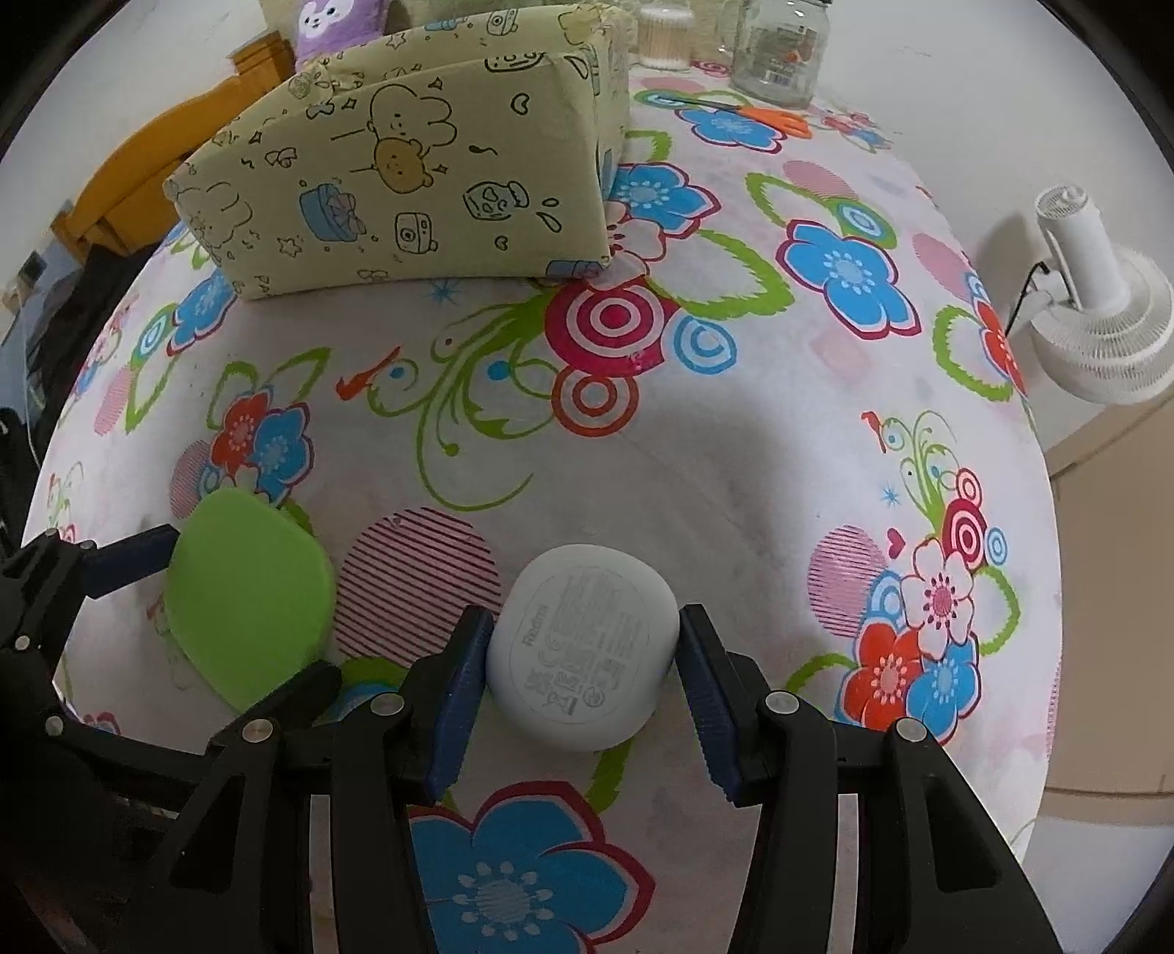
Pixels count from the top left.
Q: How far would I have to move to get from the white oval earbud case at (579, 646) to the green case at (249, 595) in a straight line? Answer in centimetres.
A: Looks like 12 cm.
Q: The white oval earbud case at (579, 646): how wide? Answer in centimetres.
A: I'd put it at 4 cm.
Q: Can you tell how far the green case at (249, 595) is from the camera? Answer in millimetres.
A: Roughly 129 mm from the viewpoint.
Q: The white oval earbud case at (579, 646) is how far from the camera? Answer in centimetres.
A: Roughly 10 cm.
